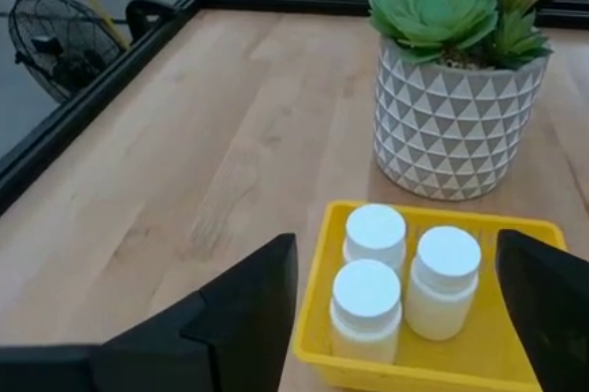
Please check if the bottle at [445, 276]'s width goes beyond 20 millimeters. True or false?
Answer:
true
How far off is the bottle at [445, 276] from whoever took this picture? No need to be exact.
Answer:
about 23 centimeters
